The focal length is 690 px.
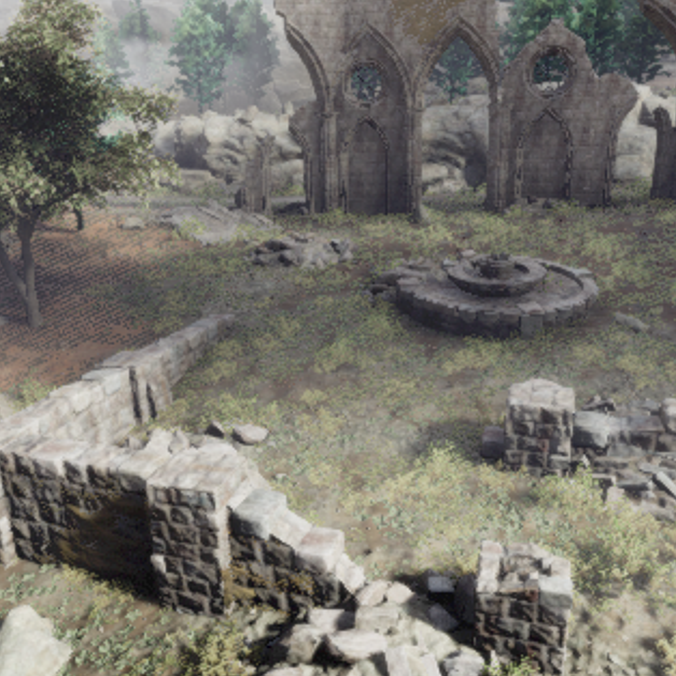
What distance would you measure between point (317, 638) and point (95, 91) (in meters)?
17.4

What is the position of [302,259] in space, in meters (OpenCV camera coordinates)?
(-1.44, -2.99, 26.78)

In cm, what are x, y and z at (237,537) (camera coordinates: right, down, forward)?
(-169, 334, 1127)

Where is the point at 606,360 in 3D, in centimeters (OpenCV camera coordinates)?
(706, 64, 1866)

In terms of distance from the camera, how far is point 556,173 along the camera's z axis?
106ft

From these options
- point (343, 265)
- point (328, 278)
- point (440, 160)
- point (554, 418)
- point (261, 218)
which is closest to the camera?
point (554, 418)

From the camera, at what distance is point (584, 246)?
2619cm

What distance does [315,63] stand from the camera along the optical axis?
106ft

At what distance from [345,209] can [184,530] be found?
25110 millimetres

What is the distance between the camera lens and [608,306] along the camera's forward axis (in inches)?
858

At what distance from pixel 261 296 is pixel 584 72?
17792mm

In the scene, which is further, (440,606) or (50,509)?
(50,509)

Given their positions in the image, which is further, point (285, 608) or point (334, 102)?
point (334, 102)

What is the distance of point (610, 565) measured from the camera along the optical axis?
1201cm

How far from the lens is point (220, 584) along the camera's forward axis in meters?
11.2

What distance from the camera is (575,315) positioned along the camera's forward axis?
20.8 m

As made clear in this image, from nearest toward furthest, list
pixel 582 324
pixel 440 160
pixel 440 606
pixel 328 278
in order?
pixel 440 606
pixel 582 324
pixel 328 278
pixel 440 160

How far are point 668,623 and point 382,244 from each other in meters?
20.1

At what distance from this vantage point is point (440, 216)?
104 feet

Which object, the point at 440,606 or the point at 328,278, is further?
the point at 328,278

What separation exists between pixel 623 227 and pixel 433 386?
15052 millimetres

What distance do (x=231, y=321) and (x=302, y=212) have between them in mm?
13507

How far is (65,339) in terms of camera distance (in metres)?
21.8
